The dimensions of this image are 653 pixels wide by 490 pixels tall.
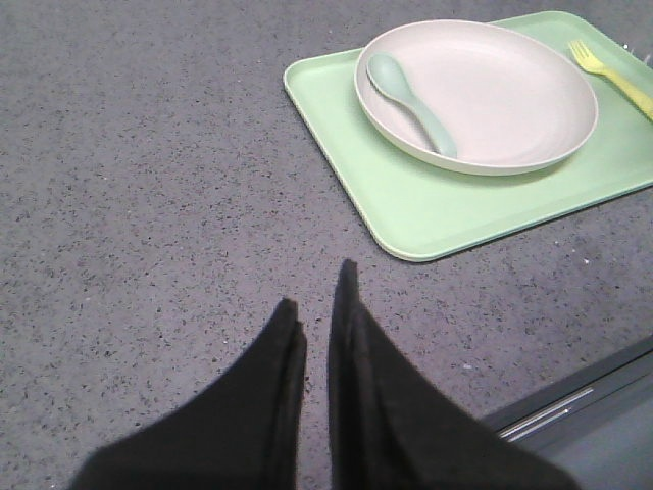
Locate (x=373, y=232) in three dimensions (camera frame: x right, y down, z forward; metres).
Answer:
(0.035, 0.008, 0.379)

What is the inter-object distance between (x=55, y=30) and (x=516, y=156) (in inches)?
19.90

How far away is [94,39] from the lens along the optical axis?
21.59 inches

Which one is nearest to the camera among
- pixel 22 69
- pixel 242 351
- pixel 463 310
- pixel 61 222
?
pixel 242 351

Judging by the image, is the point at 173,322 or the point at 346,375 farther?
the point at 173,322

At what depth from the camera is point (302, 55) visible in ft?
1.79

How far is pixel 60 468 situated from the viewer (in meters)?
0.28

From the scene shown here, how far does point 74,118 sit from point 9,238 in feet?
0.46

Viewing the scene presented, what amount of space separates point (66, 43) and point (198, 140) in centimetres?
22.0

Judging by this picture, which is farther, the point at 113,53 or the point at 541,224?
the point at 113,53

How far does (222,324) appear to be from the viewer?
33.8 cm

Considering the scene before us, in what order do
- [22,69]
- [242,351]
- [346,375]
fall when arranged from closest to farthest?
[346,375] → [242,351] → [22,69]

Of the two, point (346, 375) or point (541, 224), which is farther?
point (541, 224)

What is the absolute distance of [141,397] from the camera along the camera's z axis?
0.30m

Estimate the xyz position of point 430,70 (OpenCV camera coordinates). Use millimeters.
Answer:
(108, -160, 530)

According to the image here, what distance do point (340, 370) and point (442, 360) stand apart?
0.784ft

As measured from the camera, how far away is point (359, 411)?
0.273 feet

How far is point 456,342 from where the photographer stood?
0.34 meters

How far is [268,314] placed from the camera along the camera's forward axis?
0.34m

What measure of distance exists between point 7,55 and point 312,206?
0.38 meters

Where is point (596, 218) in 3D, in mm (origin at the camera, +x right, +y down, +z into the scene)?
(219, -3, 412)

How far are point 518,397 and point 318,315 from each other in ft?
0.45

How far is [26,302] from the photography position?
342mm
